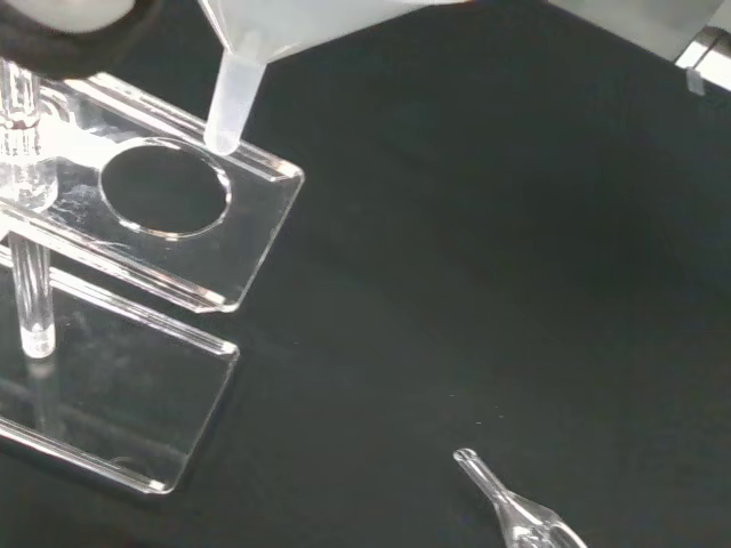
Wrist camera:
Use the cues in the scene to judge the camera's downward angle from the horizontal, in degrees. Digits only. 51
